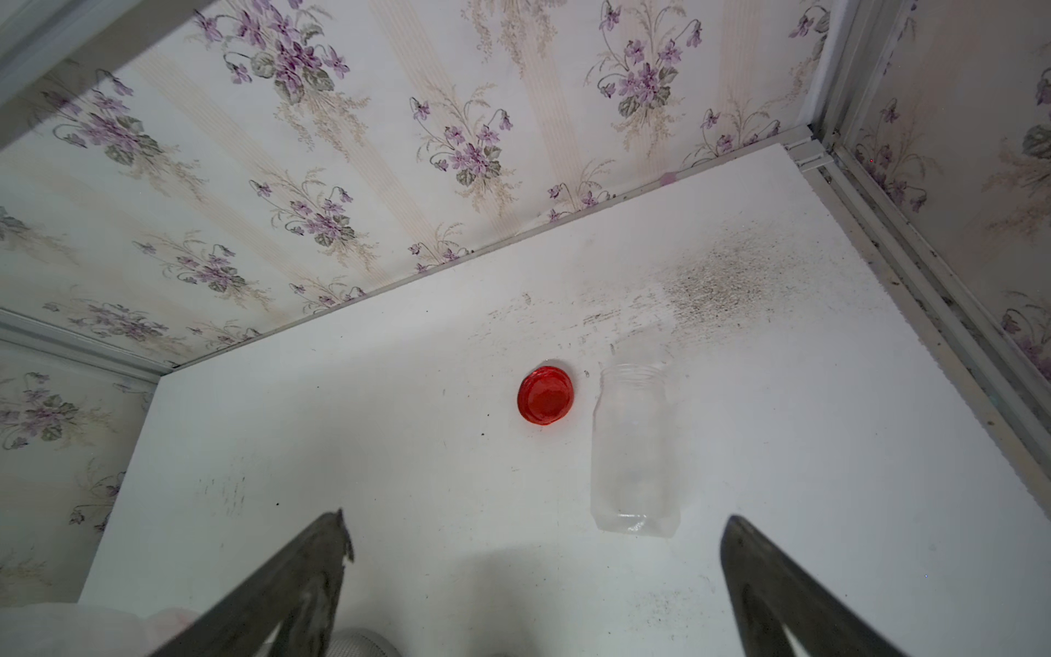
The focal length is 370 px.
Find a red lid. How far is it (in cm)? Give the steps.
Location: (545, 393)
Edges: (518, 395), (573, 395)
Apparent size = 573 − 518 = 55 px
True size ≈ 6.4 cm
Distance from the camera = focal length × true size ÷ apparent size = 370 × 6.4 ÷ 55 = 43.1 cm
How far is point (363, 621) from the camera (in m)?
0.39
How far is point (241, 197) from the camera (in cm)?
48.9
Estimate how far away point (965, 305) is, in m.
0.37
